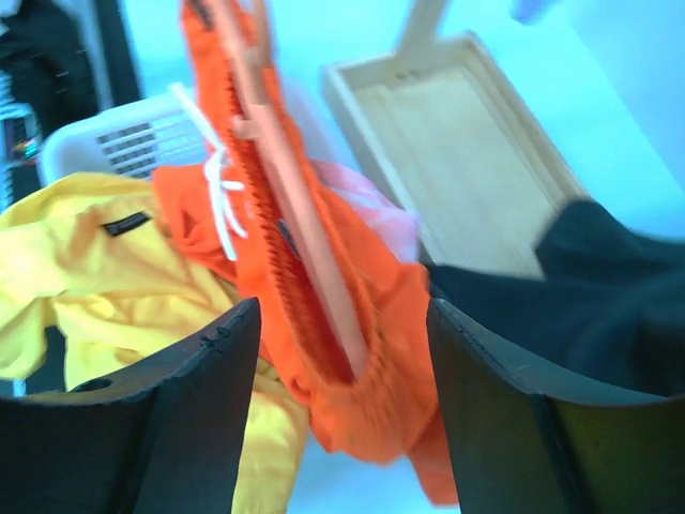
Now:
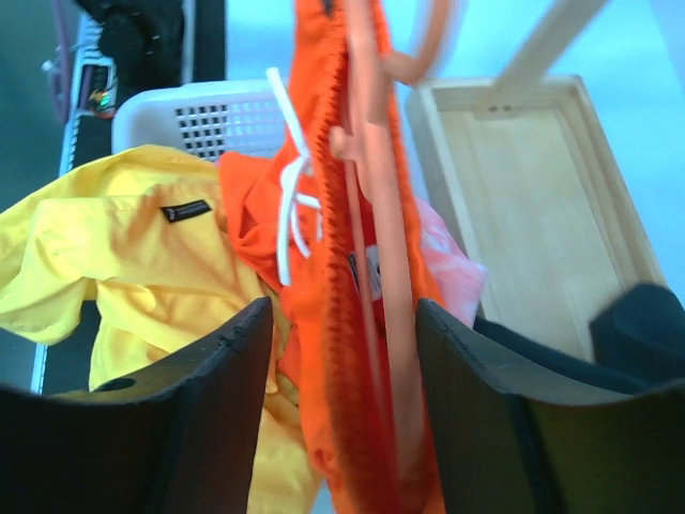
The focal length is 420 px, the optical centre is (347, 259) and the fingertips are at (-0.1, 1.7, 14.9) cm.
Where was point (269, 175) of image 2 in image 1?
[200, 177]
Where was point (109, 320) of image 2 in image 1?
[73, 336]
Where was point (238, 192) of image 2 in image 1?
[174, 199]
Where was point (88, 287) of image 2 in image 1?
[45, 311]
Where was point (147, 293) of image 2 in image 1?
[103, 302]
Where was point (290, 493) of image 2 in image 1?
[278, 448]
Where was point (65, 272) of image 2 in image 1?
[18, 297]
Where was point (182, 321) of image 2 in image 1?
[144, 321]
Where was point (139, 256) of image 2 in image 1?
[87, 268]
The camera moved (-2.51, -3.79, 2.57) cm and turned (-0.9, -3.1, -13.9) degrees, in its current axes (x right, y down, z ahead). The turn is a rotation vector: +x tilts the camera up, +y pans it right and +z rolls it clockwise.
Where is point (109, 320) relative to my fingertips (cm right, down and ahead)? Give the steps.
In image 1: (73, 336)
Lens distortion: small
With the camera's turn undone = (73, 336) rotated by (0.9, 3.1, 13.9) degrees = (95, 264)
Disparity in y = 264 - 320 = -56 px
Pixels from centre = 264 - 259 = 5 px
Depth = (focal length * move down - pixels from centre * move ahead) / disparity = (420 * (-3.79) - 5 * 2.57) / (-56) = (-1591.8 - 12.85) / (-56) = -1604.65 / (-56) = 28.7 cm
Right of the camera ~ -16.5 cm
Down from the camera ~ 4.2 cm
From the fingertips = (right, down, depth) - fingertips = (-16.5, 4.2, 28.7) - (-0.1, 1.7, 14.9) = (-16.4, 2.5, 13.8) cm
Is that point where the fingertips would close? no
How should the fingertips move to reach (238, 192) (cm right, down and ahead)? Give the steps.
In image 1: (174, 199)
Lens distortion: small
With the camera's turn undone = (174, 199) rotated by (0.9, 3.1, 13.9) degrees = (219, 157)
Disparity in y = 157 - 192 = -35 px
Pixels from centre = 157 - 259 = -102 px
Depth = (focal length * move down - pixels from centre * move ahead) / disparity = (420 * (-3.79) - (-102) * 2.57) / (-35) = (-1591.8 - (-262.14)) / (-35) = -1329.66 / (-35) = 38.0 cm
Right of the camera = (x - centre x) * depth / focal length = (238 - 347) * 38.0 / 420 = -9.9 cm
Down from the camera = (y - centre y) * depth / focal length = (192 - 259) * 38.0 / 420 = -6.1 cm
From the fingertips = (right, down, depth) - fingertips = (-9.9, -6.1, 38.0) - (-0.1, 1.7, 14.9) = (-9.8, -7.8, 23.1) cm
Is that point where the fingertips would close? no
